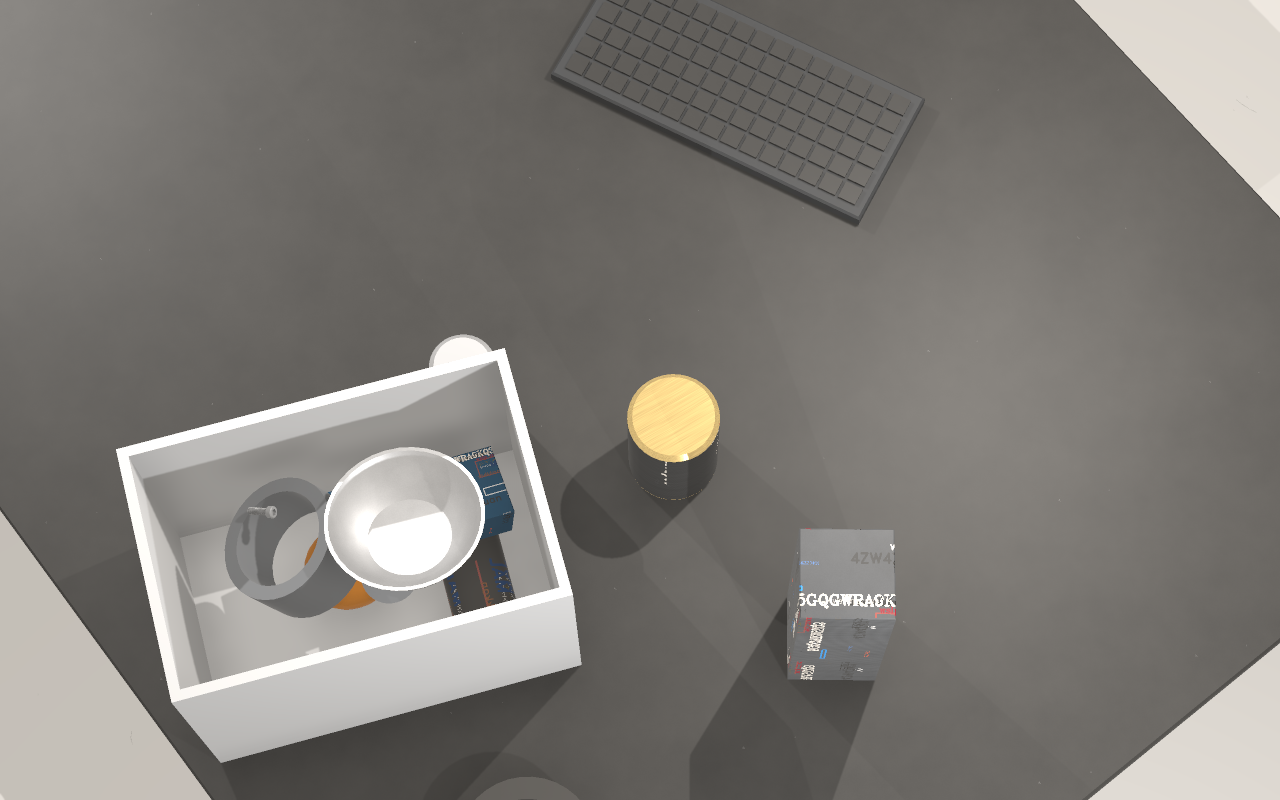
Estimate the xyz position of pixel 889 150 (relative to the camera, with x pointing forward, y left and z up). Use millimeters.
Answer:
(2215, -216, 216)

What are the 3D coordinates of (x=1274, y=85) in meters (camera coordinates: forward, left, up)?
(2.948, -0.731, 0.362)

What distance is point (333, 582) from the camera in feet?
6.383

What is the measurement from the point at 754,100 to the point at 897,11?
0.161 m

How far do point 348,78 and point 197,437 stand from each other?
468 mm

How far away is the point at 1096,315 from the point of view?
7.145 feet

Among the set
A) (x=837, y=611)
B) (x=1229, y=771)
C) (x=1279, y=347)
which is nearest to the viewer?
(x=837, y=611)

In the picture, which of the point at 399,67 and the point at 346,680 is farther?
the point at 399,67

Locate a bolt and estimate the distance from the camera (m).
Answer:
[263, 511], 1.963 m

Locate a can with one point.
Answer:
(673, 436)

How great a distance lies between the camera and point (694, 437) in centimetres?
202.8

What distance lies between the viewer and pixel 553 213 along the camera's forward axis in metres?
2.213

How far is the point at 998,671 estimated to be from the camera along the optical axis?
207.6 centimetres

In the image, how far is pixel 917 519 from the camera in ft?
6.952

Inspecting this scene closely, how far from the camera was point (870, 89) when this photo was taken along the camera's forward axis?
7.331 ft

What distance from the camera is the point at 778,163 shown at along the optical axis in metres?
2.212

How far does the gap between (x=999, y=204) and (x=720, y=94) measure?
260mm

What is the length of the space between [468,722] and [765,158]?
549 mm

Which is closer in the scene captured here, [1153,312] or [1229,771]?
[1153,312]
